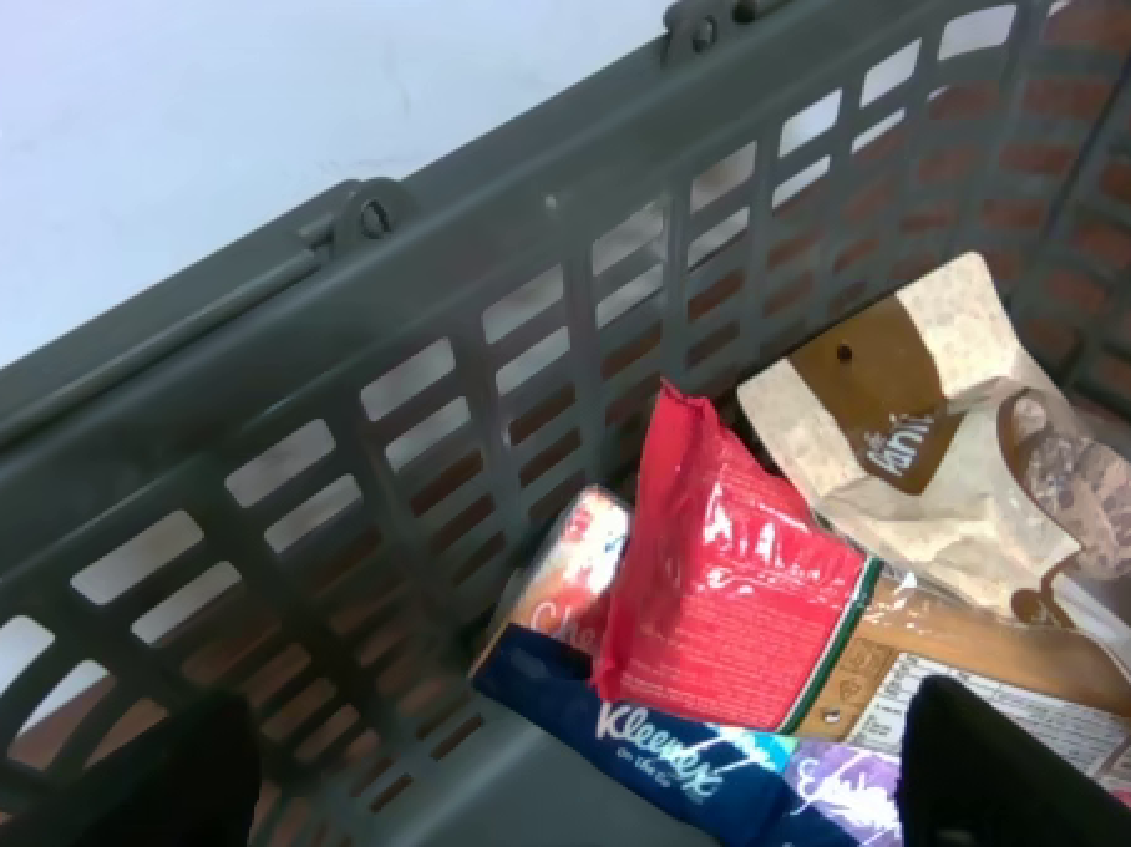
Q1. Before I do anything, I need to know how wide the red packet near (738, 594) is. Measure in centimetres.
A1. Roughly 6.6 centimetres.

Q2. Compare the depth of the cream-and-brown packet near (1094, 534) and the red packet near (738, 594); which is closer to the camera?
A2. It's the red packet.

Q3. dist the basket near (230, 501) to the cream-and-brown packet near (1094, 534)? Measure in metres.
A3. It comes to 0.265 metres.

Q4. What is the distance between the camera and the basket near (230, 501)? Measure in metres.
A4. Depth: 0.182 metres.

